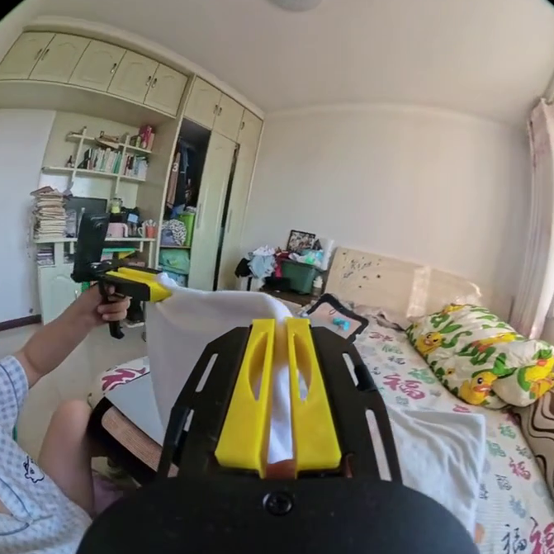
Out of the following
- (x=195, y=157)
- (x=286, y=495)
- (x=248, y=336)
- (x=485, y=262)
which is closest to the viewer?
(x=286, y=495)

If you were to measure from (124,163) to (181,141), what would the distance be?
79.3 centimetres

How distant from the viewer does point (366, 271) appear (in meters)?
2.783

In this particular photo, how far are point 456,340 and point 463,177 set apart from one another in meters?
2.268

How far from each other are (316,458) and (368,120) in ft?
12.626

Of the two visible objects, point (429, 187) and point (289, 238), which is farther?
point (289, 238)

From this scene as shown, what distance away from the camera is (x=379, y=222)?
111.02 inches

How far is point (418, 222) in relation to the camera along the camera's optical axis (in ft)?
8.460

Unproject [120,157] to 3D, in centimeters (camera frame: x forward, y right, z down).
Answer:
(242.3, -196.3, -161.5)

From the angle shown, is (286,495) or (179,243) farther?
(179,243)

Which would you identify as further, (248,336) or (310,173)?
(310,173)

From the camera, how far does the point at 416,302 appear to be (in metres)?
2.444

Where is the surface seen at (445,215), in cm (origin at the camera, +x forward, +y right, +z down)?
(240.8, 204.2, -85.3)

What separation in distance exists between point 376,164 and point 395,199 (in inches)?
21.68

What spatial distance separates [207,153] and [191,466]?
3538 mm

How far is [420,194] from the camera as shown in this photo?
8.388ft

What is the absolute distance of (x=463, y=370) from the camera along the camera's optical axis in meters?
1.004

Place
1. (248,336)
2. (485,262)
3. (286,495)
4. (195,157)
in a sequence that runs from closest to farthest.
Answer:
1. (286,495)
2. (248,336)
3. (485,262)
4. (195,157)

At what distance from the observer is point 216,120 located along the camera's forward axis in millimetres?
2888

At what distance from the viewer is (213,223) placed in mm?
3385

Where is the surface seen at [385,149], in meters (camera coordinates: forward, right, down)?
(2.749, 1.429, -1.785)

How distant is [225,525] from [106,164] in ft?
11.278

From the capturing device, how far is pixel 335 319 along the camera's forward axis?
6.783 feet
